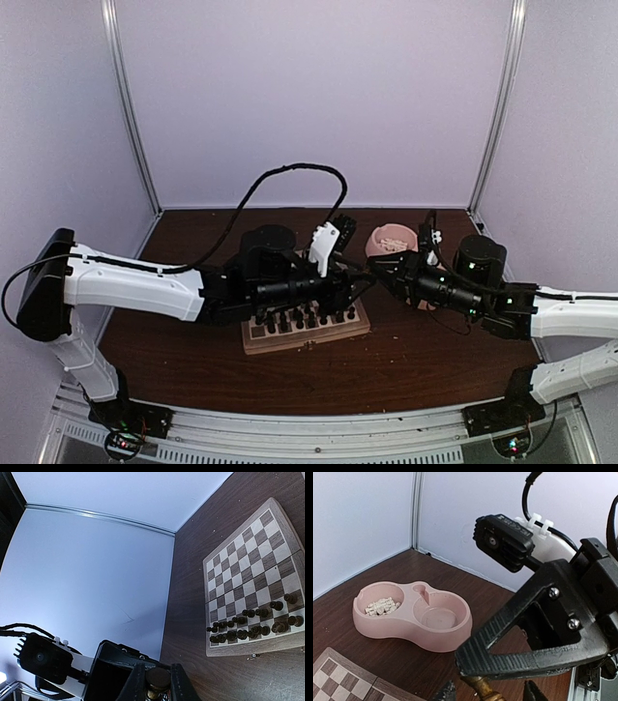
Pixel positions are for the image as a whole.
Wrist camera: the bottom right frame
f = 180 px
camera to the pink double bowl near [418, 641] distance pls
Use cm.
Answer:
~36.4 cm
to reach the pink double bowl near [418, 641] do the jaws go right?
Answer:
no
